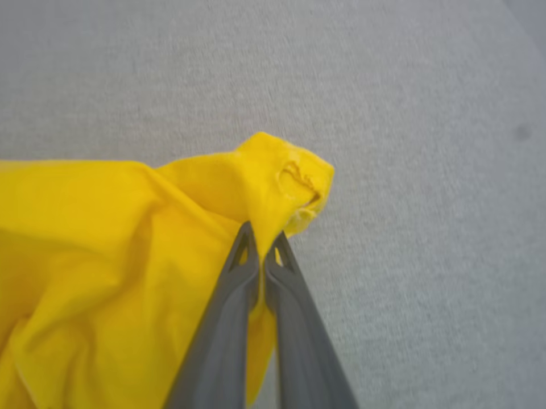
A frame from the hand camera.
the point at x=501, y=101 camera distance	22.8 cm.
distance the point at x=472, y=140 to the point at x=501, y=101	5.4 cm.
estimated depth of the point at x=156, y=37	20.7 cm.
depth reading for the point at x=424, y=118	20.9 cm.
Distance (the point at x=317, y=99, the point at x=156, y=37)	13.3 cm.
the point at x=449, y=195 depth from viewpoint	19.2 cm.
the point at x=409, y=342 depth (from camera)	16.1 cm.
